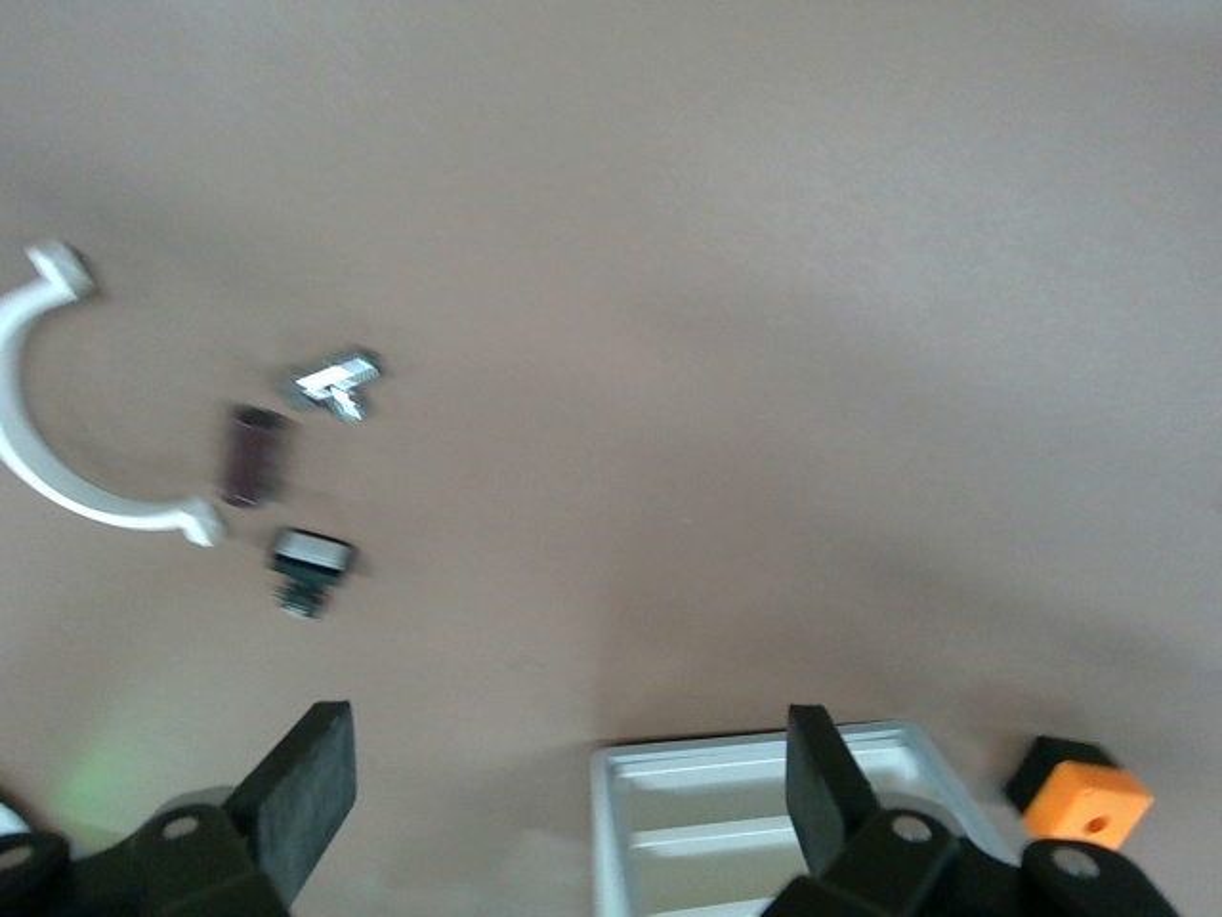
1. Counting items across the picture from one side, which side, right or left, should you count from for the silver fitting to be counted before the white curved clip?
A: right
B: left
A: right
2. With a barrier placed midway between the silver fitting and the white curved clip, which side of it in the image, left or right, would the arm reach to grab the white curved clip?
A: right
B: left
B: left
